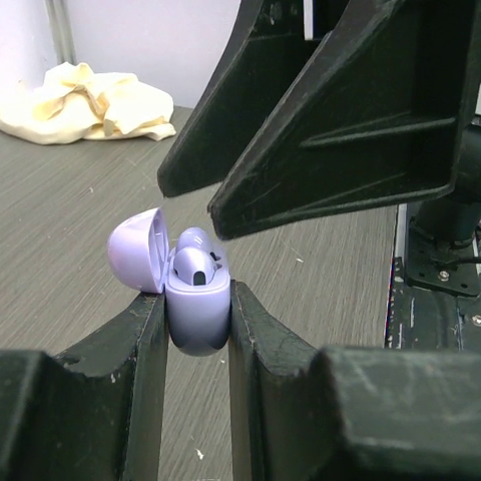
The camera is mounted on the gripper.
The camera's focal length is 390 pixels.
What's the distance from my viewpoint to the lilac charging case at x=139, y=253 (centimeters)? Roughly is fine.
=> Roughly 11 centimeters
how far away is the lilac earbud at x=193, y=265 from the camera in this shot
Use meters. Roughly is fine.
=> Roughly 0.12 meters
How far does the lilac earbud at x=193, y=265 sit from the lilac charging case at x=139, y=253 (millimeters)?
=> Roughly 16 millimeters
